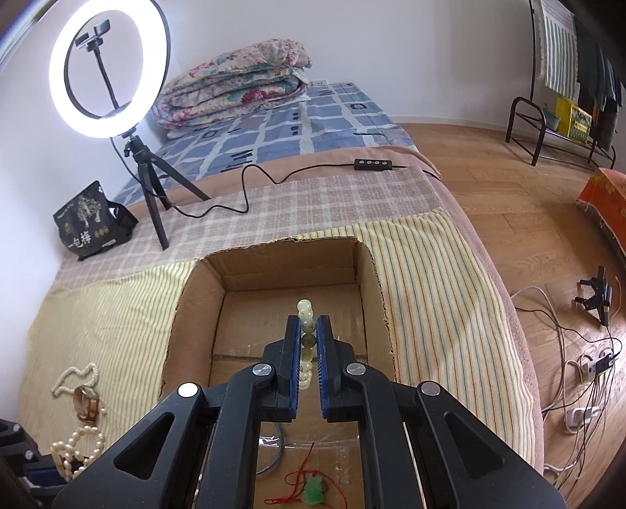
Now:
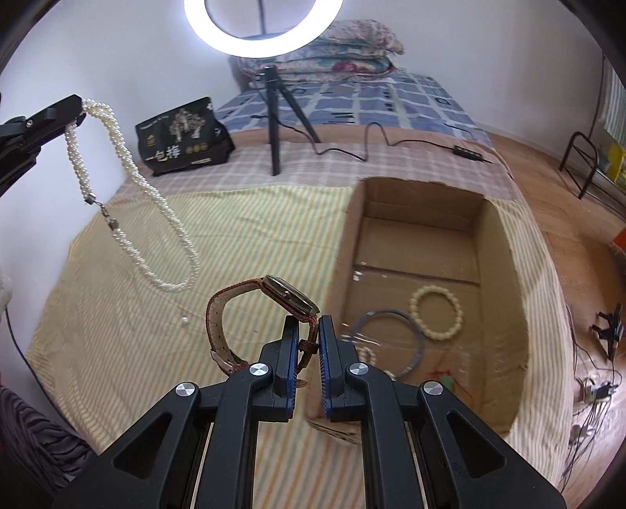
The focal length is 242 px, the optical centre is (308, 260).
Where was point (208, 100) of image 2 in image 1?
[98, 183]
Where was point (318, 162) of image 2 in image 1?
[199, 226]
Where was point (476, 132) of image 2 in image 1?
[392, 131]
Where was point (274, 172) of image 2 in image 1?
[163, 247]
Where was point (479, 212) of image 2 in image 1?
[357, 259]
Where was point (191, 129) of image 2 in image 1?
[93, 213]
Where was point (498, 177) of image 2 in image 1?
[412, 185]
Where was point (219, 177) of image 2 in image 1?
[122, 259]
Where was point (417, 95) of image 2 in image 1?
[330, 107]
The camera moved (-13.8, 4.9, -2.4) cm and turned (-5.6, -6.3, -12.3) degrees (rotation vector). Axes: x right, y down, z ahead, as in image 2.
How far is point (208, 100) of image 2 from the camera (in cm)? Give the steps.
In image 1: (98, 183)
Lens distortion: too large to triangulate
Depth ≈ 36.7 cm
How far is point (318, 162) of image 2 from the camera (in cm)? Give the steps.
In image 1: (199, 226)
Lens distortion: too large to triangulate
Depth ≈ 40.7 cm
